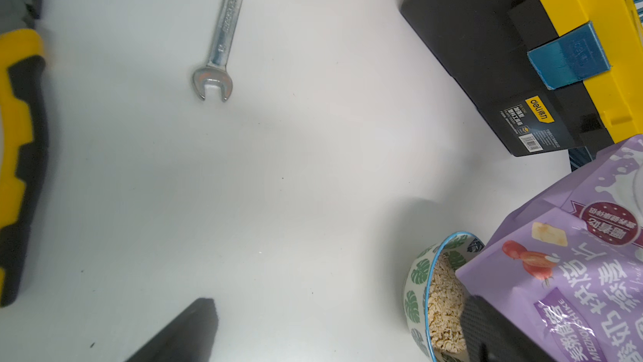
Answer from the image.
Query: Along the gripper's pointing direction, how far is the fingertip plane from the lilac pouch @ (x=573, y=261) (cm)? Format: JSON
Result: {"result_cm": 8.3}
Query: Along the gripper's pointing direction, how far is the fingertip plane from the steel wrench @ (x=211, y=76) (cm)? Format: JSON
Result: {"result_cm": 13.2}
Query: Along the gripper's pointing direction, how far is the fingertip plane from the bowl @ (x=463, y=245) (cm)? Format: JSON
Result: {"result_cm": 13.0}
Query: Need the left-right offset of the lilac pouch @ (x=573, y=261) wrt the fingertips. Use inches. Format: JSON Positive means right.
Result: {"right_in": 7.2}
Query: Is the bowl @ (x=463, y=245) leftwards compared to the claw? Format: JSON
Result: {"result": false}
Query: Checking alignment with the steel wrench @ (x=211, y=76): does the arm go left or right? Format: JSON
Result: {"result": "left"}
